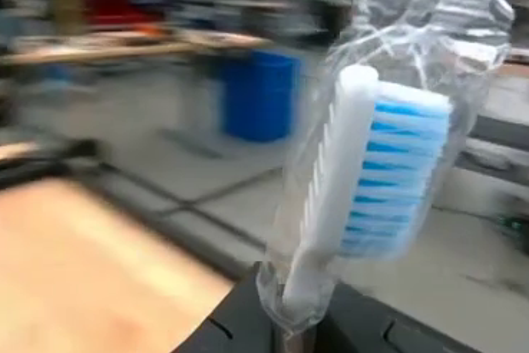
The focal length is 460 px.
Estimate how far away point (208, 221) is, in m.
2.353
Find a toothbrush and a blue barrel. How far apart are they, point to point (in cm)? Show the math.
Toothbrush: at (387, 125), depth ≈ 7.2 cm
Blue barrel: at (260, 75), depth ≈ 321.2 cm
Offset in the image plane ≈ 86.7 cm
Depth offset = 321.2 − 7.2 = 314.0 cm
Total distance = √(offset in the image plane² + depth offset²) = √(86.7² + 314.0²) = 325.7 cm
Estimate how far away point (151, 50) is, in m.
2.566
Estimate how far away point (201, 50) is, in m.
2.793
